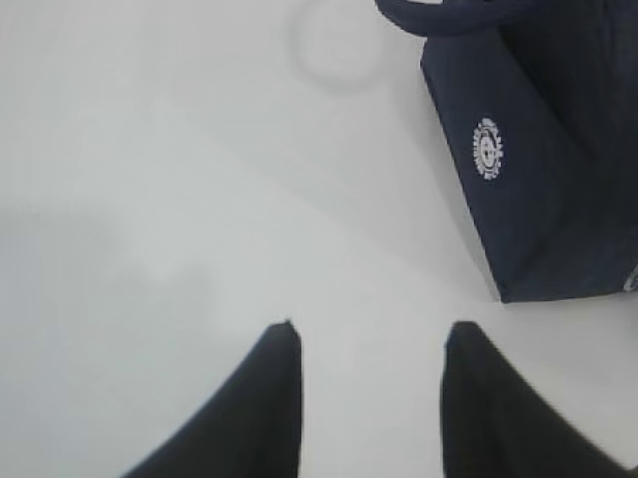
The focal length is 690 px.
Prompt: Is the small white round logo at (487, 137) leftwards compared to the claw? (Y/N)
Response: N

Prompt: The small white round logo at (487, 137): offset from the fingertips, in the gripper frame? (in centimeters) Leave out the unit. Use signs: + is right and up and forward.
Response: [6.4, -3.3, 25.9]

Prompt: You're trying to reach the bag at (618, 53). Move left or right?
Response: right

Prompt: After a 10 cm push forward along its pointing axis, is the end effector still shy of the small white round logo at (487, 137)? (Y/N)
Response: Y

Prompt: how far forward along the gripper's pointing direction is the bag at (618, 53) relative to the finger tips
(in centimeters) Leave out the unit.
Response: 16.7

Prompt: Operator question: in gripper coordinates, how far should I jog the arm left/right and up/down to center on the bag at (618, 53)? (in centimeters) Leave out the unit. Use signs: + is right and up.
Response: [9.4, 2.9]

